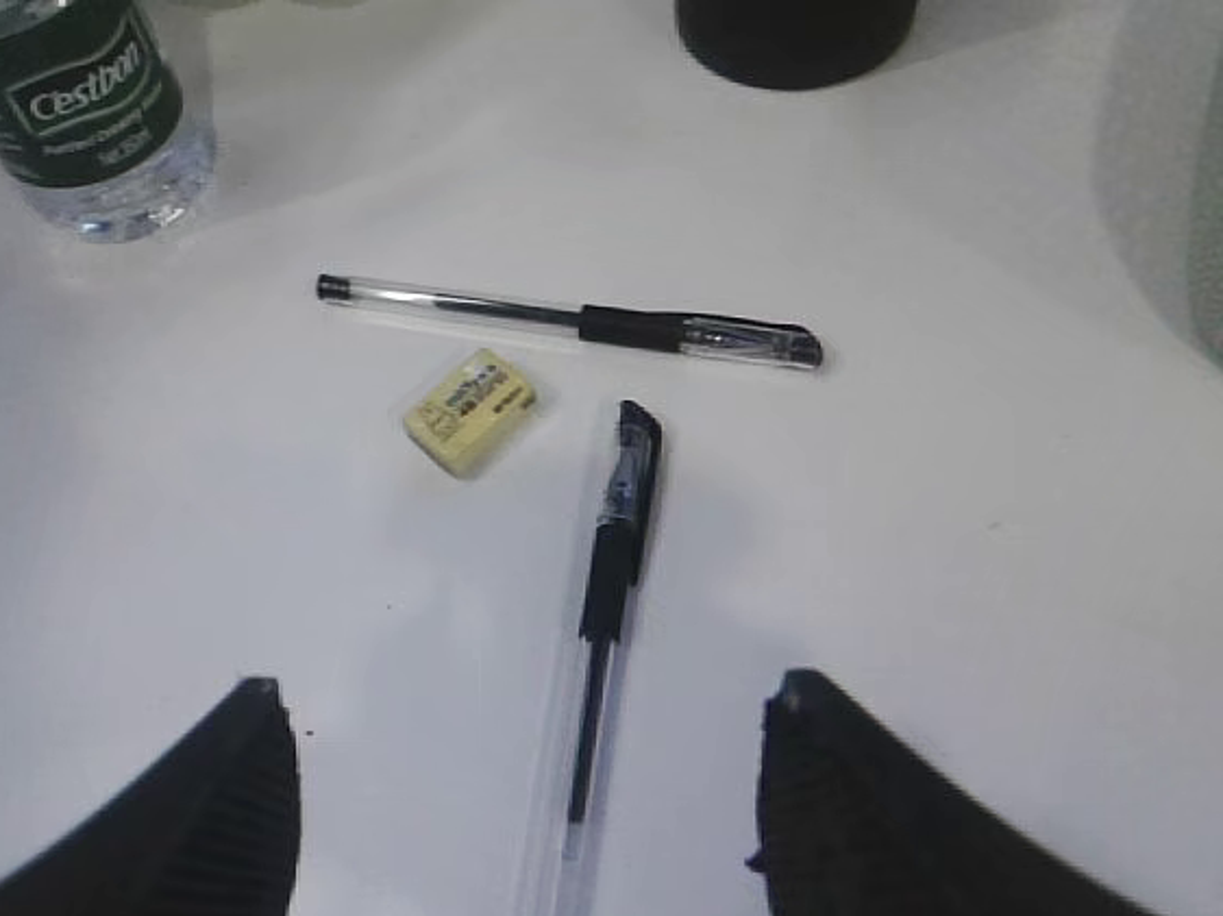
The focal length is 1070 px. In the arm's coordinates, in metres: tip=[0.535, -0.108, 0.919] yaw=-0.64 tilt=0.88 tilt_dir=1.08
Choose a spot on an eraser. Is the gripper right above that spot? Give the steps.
Eraser: at (468, 412)
Going straight down, the gripper lands at: (615, 843)
Error right in the image ≈ -0.034 m
Error up in the image ≈ 0.112 m
Image right, in the arm's axes = (cos(yaw), sin(yaw)) = (cos(-0.64), sin(-0.64)) = (0.802, -0.597)
Image up, in the arm's axes = (-sin(yaw), cos(yaw)) = (0.597, 0.802)
Move = error right * image right + error up * image up = -0.034 * (0.802, -0.597) + 0.112 * (0.597, 0.802) = (0.040, 0.110) m
Target = tip + move = (0.535, -0.108) + (0.040, 0.110) = (0.575, 0.002) m
Distance to move = sqrt(0.040^2 + 0.110^2) = 0.117 m
Lined up (within 0.02 m)? 0.117 >= 0.02, so no
